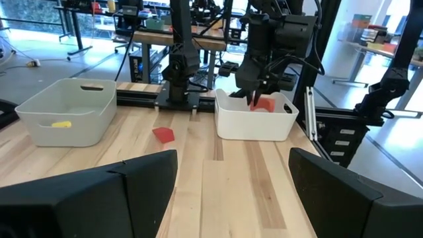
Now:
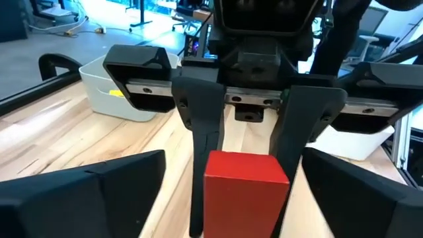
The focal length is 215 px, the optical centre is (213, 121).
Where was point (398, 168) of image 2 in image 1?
[312, 140]
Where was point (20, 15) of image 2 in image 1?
out of view
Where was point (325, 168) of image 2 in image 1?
on the gripper
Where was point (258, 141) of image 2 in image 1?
[197, 142]
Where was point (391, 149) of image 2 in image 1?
[305, 126]
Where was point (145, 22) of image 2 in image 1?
[83, 48]
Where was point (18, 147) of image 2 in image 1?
out of view
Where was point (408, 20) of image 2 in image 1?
hidden
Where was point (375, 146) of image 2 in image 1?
[289, 127]
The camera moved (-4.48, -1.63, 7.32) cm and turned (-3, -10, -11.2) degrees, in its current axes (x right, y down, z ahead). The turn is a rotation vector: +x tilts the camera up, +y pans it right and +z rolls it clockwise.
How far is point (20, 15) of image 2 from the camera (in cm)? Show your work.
In image 1: out of view, so can't triangulate
Depth: about 268.8 cm
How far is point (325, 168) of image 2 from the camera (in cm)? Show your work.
In image 1: it moves with the camera, so can't triangulate
Depth: about 8.6 cm
